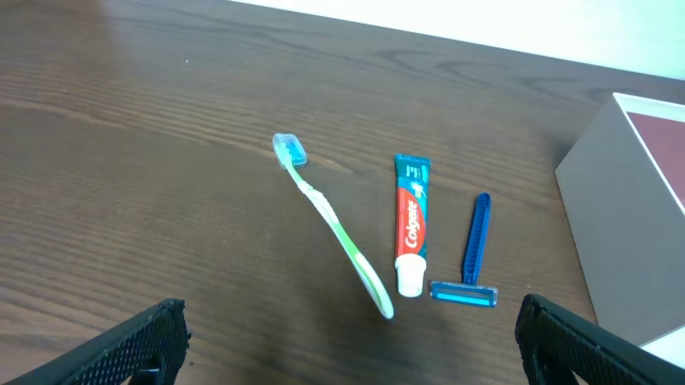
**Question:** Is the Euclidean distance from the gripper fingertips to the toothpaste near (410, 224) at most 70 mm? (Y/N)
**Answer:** N.

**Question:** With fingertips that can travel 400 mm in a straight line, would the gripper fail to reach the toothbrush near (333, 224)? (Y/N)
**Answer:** N.

